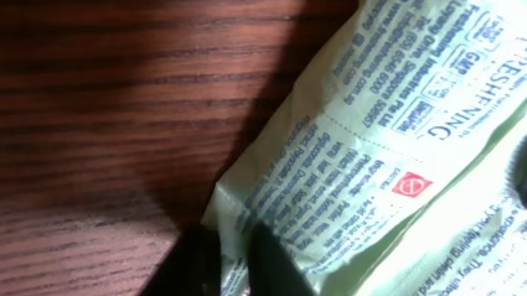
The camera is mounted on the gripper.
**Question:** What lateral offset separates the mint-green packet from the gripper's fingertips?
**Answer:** right by 42 millimeters

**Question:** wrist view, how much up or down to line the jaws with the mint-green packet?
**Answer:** up by 47 millimeters

